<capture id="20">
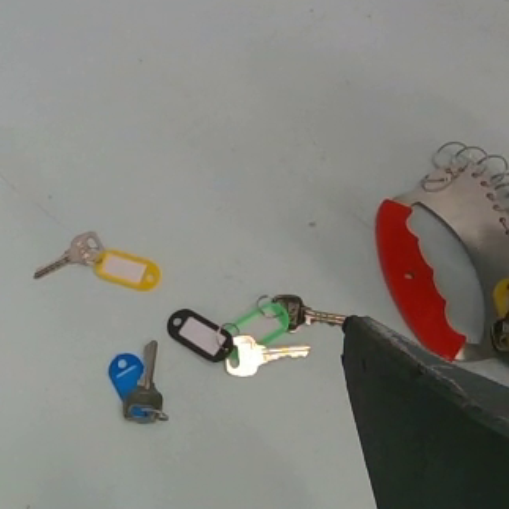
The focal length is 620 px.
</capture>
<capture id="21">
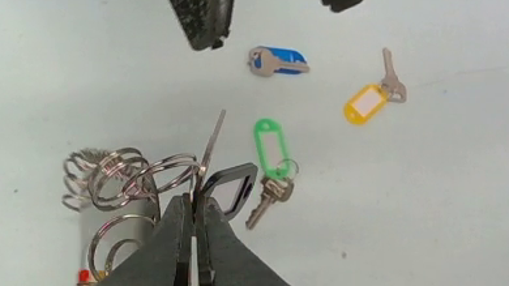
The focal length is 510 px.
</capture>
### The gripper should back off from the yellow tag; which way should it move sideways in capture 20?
right

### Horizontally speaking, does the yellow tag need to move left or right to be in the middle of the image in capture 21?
left

